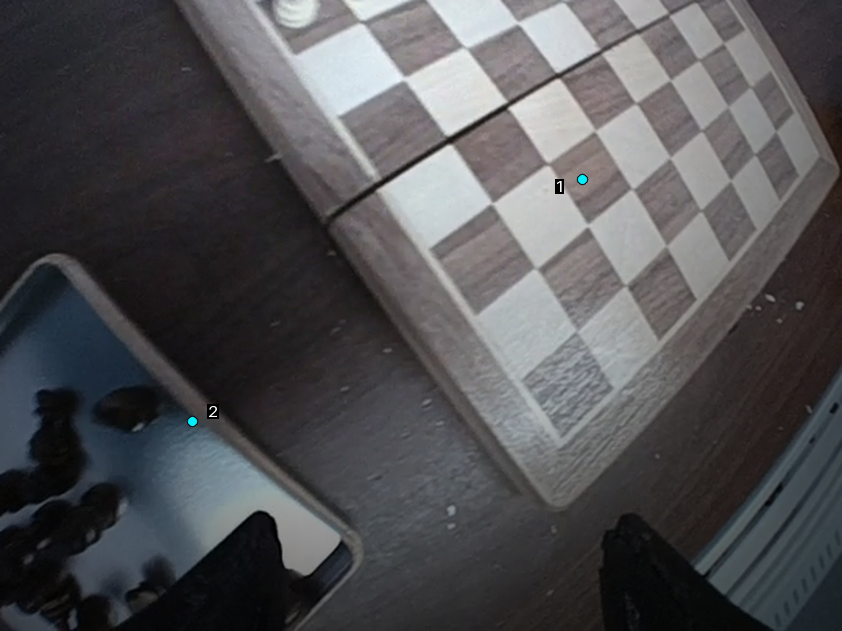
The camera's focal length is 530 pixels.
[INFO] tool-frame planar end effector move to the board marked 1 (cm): right by 5.6, then up by 3.5
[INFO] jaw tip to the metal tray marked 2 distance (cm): 12.6
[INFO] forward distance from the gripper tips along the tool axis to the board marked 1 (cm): 14.3
